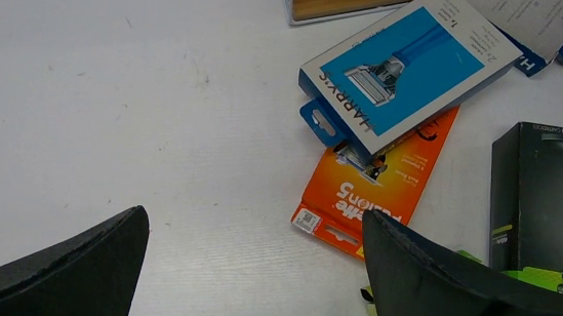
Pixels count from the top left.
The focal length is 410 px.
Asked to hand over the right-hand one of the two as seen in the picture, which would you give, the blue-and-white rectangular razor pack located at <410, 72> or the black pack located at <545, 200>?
the black pack
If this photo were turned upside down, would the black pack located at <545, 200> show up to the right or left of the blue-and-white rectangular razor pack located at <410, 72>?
left
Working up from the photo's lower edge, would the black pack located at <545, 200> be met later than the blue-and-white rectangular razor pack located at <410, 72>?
no
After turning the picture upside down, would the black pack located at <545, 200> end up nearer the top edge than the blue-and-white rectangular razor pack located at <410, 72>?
yes
